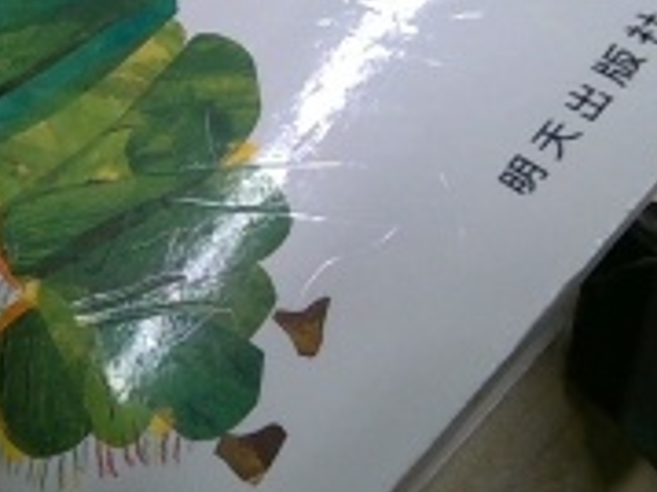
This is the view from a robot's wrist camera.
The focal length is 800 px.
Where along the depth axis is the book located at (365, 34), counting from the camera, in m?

0.097

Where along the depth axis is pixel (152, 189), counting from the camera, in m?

0.092

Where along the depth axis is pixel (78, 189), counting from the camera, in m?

0.093

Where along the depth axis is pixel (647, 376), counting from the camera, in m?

0.087

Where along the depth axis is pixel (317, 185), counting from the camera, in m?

0.091

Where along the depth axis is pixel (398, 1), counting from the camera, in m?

0.097

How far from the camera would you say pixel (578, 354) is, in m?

0.105

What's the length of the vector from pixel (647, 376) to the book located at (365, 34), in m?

0.048

